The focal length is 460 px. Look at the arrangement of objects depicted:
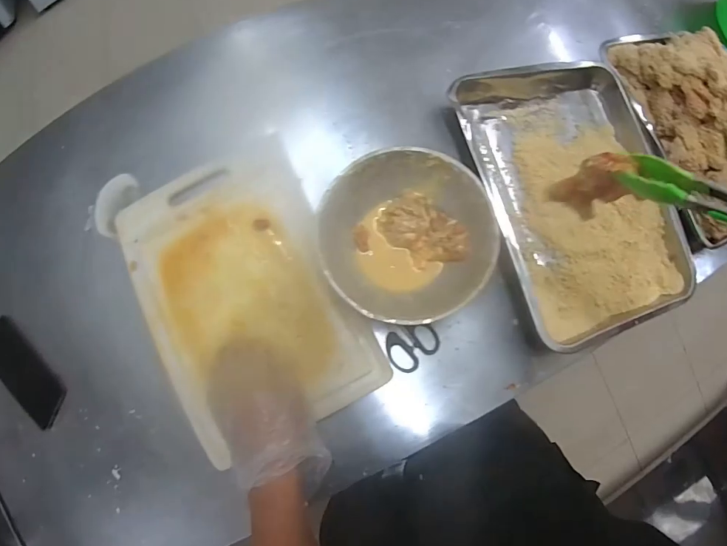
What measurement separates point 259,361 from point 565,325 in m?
0.36

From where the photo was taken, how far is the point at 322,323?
20.55 inches

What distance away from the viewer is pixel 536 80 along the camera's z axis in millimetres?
598

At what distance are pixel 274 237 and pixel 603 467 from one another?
135.7 cm

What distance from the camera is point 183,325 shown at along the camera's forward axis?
51.3 cm

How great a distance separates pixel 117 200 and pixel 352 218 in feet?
1.08

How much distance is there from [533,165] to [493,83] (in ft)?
0.46

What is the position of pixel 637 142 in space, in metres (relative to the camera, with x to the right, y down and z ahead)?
(0.392, -0.208, 0.565)

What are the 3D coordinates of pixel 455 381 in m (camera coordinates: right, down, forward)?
(0.111, 0.132, 0.534)

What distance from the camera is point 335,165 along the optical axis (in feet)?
1.91

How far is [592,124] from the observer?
0.60 metres

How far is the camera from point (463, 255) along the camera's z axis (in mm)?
524

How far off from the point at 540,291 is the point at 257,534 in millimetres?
430

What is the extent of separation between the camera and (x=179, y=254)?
1.743 feet

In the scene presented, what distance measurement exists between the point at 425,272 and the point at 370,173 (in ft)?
0.43

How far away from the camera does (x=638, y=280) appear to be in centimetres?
53.6

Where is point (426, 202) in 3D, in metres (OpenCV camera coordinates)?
(0.075, -0.086, 0.544)

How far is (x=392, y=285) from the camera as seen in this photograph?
518mm
